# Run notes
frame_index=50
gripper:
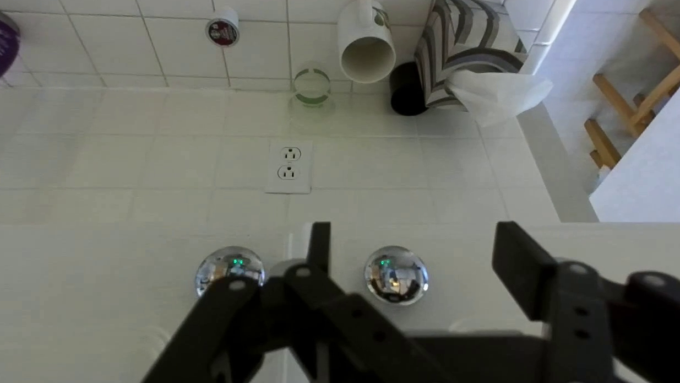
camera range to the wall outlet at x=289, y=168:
64 cm
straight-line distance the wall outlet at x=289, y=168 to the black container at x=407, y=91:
24 cm
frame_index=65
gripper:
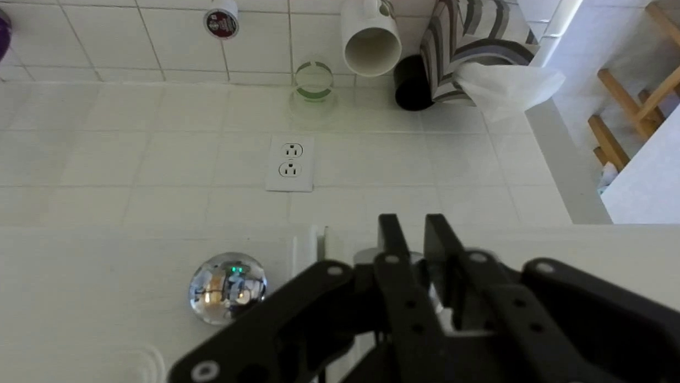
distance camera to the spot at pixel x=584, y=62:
185 cm
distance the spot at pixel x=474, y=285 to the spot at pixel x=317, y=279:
4 cm
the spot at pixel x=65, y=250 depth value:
19 cm
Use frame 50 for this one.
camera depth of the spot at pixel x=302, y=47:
67 cm
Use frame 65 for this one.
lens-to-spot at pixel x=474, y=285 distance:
11 cm
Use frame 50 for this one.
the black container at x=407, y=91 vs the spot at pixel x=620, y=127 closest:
the black container at x=407, y=91
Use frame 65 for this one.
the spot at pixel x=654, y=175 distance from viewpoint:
56 cm
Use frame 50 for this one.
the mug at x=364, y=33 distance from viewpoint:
55 cm
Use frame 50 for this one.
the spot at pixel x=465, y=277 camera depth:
20 cm
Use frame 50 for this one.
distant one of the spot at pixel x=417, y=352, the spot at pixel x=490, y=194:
the spot at pixel x=490, y=194
